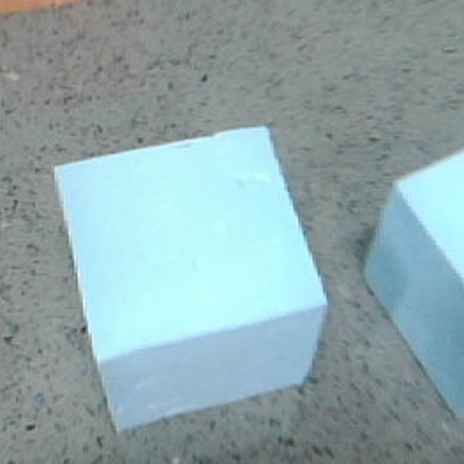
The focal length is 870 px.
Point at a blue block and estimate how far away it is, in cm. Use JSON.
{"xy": [203, 297], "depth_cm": 22.1}
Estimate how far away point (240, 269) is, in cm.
22.6
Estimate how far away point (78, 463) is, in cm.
25.7
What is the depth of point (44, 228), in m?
0.290
